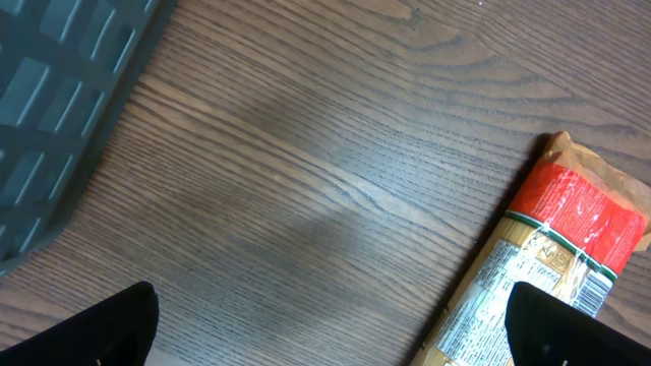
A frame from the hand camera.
<question>With the packet seen at (573,228) as the reference, is the barcode seen at (595,288) down or up on screen?</question>
<answer>down</answer>
<question>Which direction should the gripper move sideways to line up with the barcode seen at (595,288)?</question>
<answer>right</answer>
<question>Which side should the gripper move toward to increase its distance from the packet seen at (573,228)?</question>
<answer>left</answer>
<question>Would the fingertips overshoot the barcode seen at (595,288) if the gripper advanced 4 centimetres?</question>
<answer>No.</answer>
